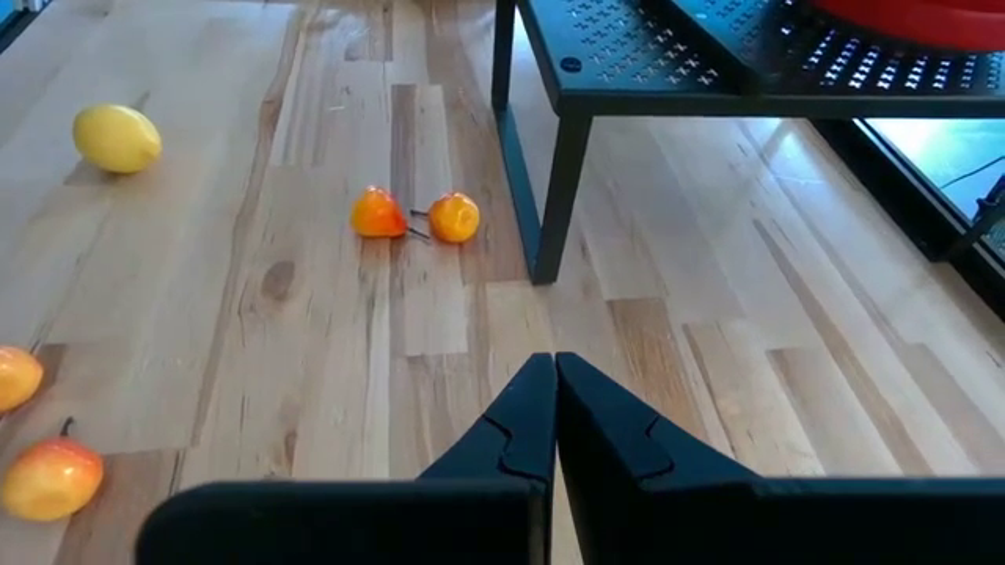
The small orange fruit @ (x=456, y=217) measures 3.2 cm across.
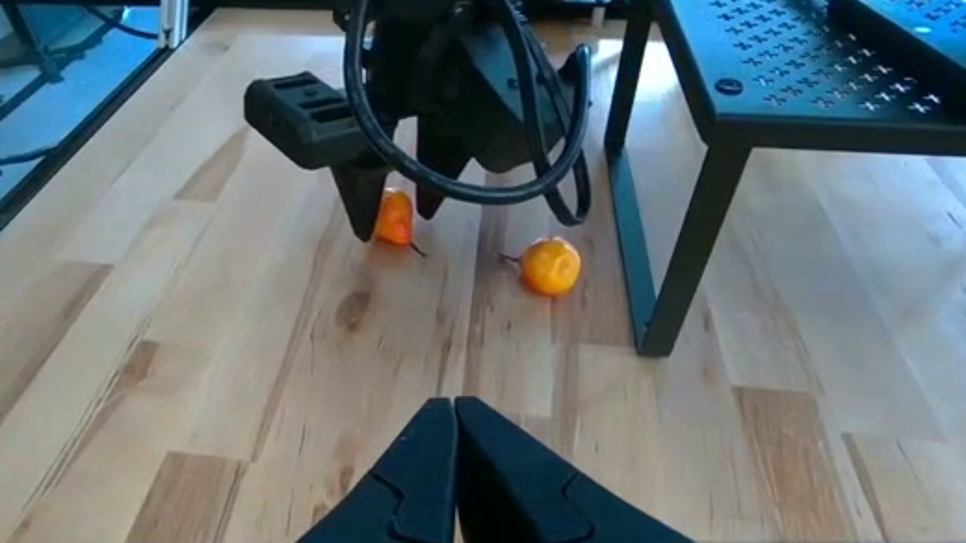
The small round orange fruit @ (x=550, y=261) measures 3.2 cm across.
